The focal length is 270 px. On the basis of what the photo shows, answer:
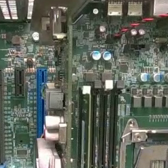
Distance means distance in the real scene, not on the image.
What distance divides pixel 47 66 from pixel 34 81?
19mm

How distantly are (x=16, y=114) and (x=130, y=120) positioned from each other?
11.0cm

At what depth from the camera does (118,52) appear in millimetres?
266

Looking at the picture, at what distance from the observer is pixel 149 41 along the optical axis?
0.27m

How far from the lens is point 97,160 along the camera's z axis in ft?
0.87

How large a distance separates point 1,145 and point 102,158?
0.323 feet

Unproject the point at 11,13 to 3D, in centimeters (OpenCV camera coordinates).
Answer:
(-5.7, -5.6, 21.1)

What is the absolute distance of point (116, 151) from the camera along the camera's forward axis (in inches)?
10.61

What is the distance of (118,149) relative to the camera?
27.0cm

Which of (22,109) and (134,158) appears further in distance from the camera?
(134,158)

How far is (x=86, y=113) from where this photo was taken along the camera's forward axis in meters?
0.26

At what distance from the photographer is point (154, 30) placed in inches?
10.69

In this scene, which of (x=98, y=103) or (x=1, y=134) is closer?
(x=1, y=134)

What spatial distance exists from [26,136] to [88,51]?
10.0 centimetres

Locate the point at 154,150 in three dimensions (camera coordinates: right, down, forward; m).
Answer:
(0.068, 0.066, 0.276)

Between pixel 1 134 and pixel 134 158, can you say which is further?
pixel 134 158

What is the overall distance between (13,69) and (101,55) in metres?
0.08

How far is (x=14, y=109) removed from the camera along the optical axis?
24.6 cm

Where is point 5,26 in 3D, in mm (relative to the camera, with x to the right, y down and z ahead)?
(-72, -54, 242)

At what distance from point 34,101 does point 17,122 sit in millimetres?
26

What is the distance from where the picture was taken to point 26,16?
0.22m
